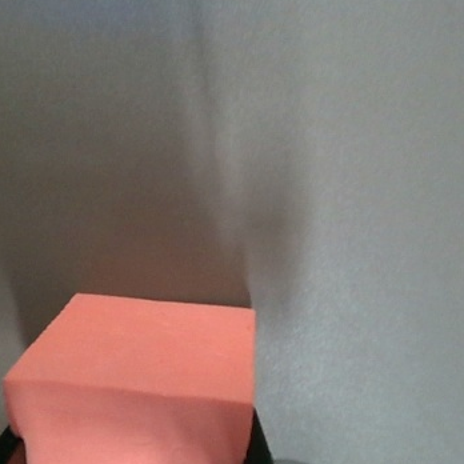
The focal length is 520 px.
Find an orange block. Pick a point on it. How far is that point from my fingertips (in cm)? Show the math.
Where the fingertips would meet: at (138, 447), depth ≈ 16.4 cm
Orange block: at (130, 399), depth ≈ 11.7 cm
Forward = object depth − fingertip depth = 11.7 − 16.4 = -4.7 cm
Right of the fingertips ≈ 0.1 cm
Down from the fingertips ≈ -2.9 cm
Straight-line distance = √(forward² + right² + down²) = √((-4.7)² + 0.1² + (-2.9)²) = 5.5 cm
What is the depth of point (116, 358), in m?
0.130
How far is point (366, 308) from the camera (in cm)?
17.3
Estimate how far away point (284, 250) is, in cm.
16.9
